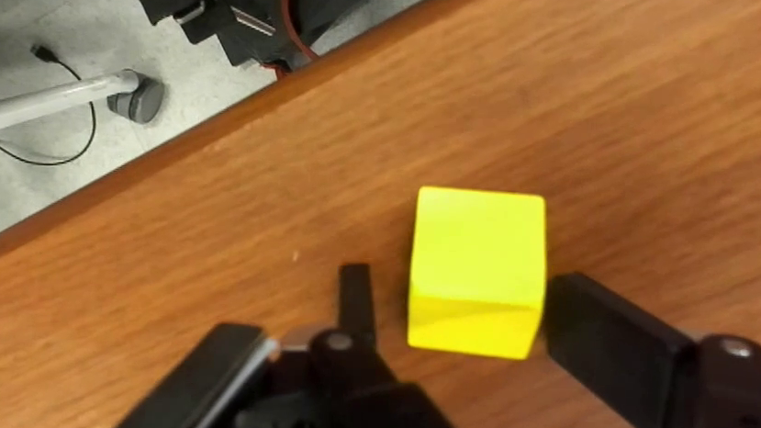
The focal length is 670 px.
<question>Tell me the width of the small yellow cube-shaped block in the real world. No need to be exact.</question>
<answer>3 centimetres.</answer>
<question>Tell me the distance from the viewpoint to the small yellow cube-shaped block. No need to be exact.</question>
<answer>15 centimetres.</answer>
